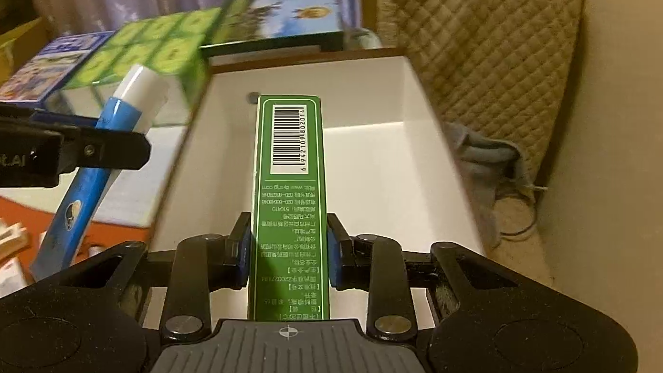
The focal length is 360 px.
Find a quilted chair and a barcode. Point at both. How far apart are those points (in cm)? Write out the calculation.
Quilted chair: at (480, 21), depth: about 55.2 cm
Barcode: at (289, 140), depth: about 13.9 cm
Difference in the image plane: about 40.3 cm
Depth difference = 55.2 - 13.9 = 41.3 cm
Total distance = sqrt(difference in the image plane^2 + depth difference^2) = sqrt(40.3^2 + 41.3^2) = 57.7 cm
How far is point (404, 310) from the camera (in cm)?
6.2
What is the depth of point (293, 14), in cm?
51.1
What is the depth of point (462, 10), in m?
0.547
